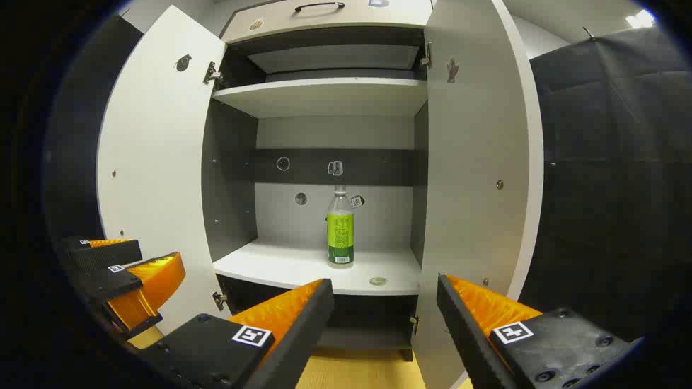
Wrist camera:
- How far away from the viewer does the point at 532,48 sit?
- 41.5 inches
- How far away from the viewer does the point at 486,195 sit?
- 7.0 inches
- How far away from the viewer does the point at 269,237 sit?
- 29.9 inches
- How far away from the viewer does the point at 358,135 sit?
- 26.9 inches
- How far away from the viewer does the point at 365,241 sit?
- 28.7 inches
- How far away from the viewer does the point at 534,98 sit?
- 4.2 inches
